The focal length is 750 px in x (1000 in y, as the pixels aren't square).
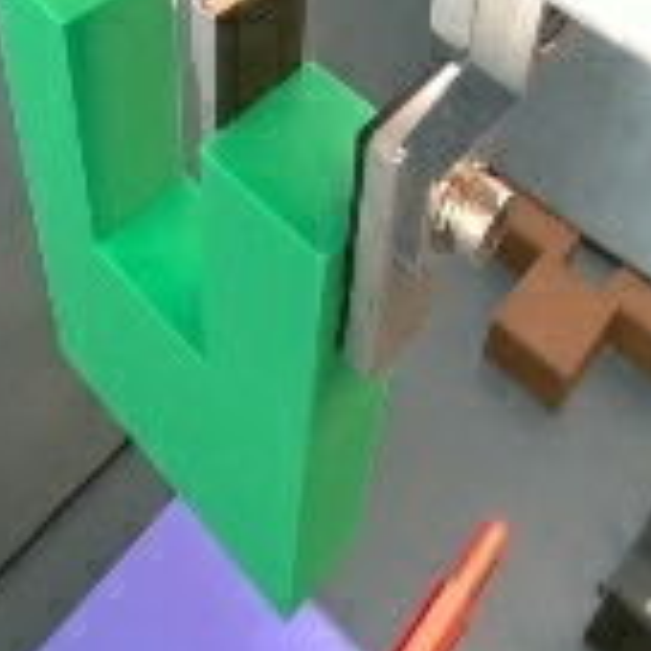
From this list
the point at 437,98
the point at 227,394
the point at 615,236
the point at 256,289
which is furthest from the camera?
the point at 615,236

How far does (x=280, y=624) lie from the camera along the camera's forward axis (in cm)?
37.2

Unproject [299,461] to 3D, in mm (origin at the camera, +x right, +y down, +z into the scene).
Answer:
(-6, 23, 163)

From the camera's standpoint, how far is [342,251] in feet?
0.439

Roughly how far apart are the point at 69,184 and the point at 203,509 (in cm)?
7.6

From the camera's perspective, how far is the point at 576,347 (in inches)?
20.45

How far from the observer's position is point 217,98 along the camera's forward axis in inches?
5.70

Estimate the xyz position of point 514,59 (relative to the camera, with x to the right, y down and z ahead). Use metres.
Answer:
(0.026, -0.027, 0.109)

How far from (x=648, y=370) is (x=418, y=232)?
478 mm

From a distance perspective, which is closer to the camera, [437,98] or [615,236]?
[437,98]

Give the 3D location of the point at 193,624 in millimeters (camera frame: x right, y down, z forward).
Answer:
(-67, 114, 368)

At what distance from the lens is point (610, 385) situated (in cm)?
54.5

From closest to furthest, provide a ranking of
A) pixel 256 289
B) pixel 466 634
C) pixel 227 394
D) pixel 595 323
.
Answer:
pixel 256 289 < pixel 227 394 < pixel 466 634 < pixel 595 323

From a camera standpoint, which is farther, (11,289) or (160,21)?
(11,289)

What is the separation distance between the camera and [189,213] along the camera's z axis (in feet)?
0.666

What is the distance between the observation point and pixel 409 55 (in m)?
0.659

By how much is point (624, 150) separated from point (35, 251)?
17.08 inches

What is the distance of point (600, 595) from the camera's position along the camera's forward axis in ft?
1.498

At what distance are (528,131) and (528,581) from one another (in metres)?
0.294

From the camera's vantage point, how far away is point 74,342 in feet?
0.752

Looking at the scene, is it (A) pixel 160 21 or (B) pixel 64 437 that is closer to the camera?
(A) pixel 160 21

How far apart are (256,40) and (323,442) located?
0.212 feet

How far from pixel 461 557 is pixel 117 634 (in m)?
0.205
